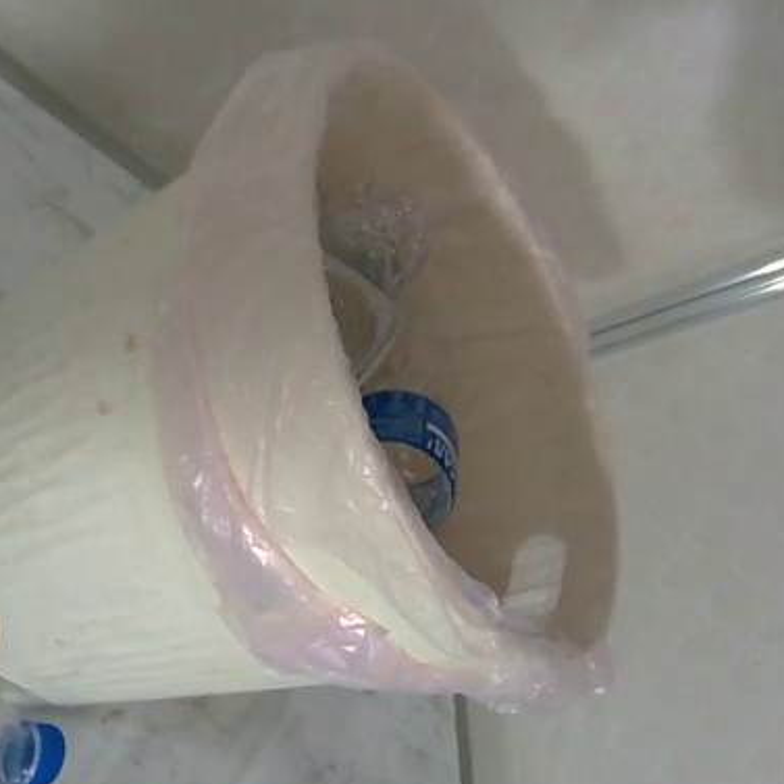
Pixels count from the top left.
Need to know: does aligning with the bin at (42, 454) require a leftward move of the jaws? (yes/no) Yes
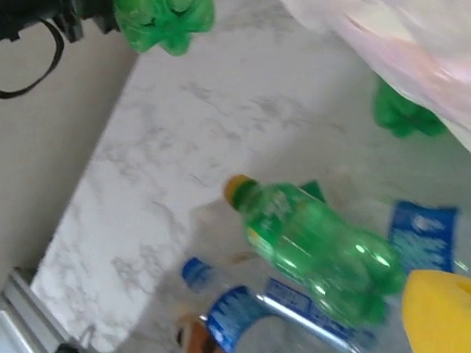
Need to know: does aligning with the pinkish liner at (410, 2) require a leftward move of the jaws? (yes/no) No
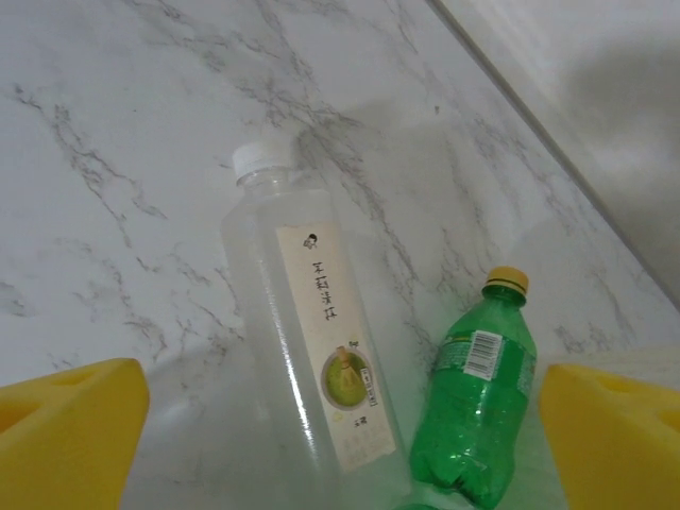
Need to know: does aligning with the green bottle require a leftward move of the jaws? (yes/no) No
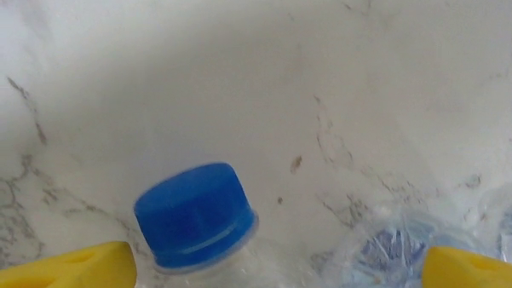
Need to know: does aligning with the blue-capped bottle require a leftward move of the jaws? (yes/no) Yes
